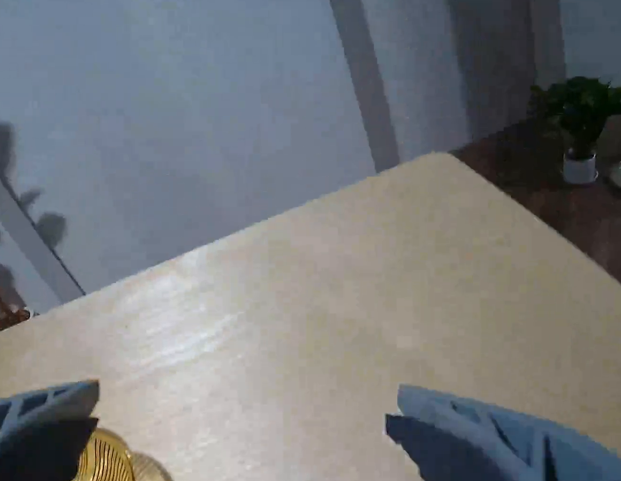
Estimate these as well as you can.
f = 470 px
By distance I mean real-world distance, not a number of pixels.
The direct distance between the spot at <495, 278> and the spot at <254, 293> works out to 17.5 centimeters.
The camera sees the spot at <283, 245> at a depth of 40.8 centimeters.
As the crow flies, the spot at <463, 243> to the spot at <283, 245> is 14.9 centimeters.
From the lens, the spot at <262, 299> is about 35.8 centimeters away.
